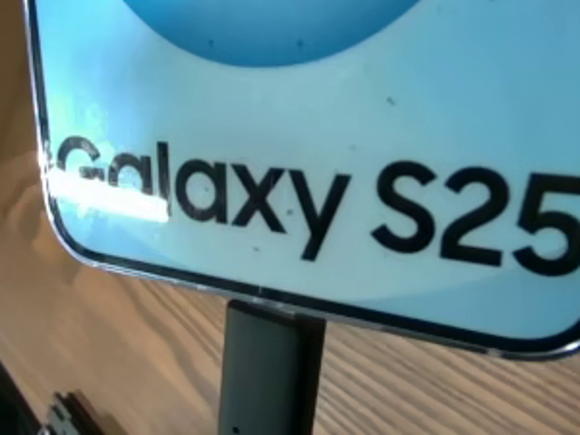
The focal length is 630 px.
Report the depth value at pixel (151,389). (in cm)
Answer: 49.1 cm
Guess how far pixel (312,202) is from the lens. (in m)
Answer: 0.065 m
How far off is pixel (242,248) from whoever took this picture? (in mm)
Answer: 70 mm
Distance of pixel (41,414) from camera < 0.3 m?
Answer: No
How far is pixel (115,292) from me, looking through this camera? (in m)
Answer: 0.561 m
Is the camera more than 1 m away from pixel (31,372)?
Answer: No
